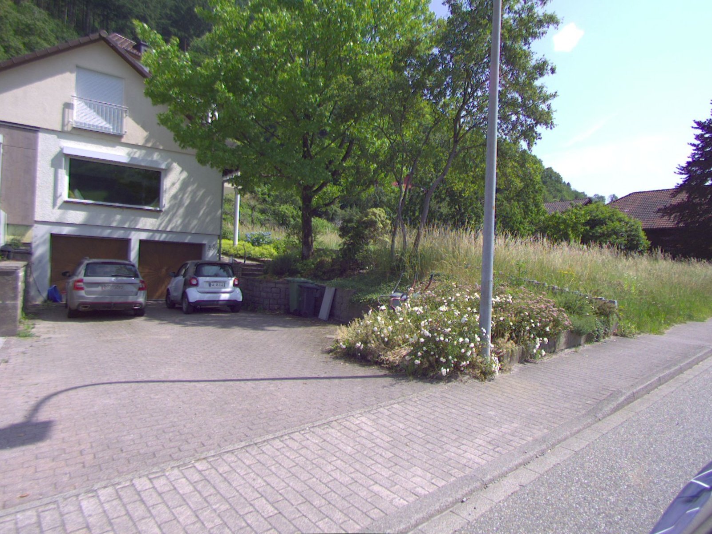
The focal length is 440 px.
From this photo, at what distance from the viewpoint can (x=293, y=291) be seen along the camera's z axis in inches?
511

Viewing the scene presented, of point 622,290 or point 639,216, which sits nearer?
point 622,290

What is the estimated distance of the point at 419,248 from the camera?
11.8 metres

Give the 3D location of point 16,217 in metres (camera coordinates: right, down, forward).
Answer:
(-10.52, -1.46, 13.51)

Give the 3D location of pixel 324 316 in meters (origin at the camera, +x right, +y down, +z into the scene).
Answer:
(-0.88, 1.31, 12.23)

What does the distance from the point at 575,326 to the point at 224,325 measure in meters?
7.15

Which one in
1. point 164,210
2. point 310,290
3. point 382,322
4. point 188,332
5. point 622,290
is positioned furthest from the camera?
point 164,210

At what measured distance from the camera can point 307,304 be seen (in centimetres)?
1254

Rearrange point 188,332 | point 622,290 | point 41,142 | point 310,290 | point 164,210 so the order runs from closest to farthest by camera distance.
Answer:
point 188,332 → point 622,290 → point 310,290 → point 41,142 → point 164,210

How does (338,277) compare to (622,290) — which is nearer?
(622,290)

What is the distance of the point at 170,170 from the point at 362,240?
24.7ft

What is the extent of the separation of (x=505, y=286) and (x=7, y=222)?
1451cm

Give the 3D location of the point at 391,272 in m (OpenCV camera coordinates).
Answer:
(0.99, 0.14, 12.20)

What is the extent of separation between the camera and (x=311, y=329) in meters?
9.77

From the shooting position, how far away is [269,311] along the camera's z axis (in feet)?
44.7

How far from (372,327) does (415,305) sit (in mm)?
1143

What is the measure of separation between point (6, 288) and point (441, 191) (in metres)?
21.6

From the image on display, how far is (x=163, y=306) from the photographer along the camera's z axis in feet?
47.8

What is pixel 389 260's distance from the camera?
12.1 m

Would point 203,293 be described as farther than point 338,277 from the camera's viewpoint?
No

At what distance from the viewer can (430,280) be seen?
1030cm

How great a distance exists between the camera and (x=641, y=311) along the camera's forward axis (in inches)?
386

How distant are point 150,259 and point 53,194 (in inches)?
142
